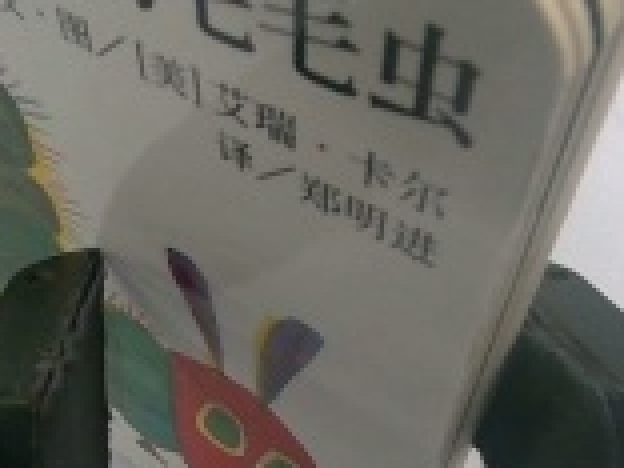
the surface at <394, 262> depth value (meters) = 0.064
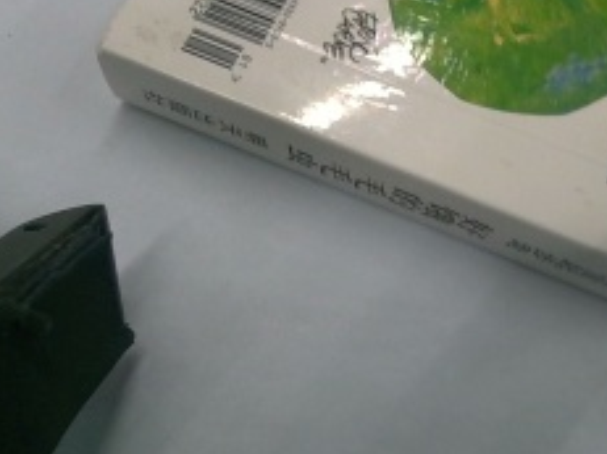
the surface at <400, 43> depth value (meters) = 0.101
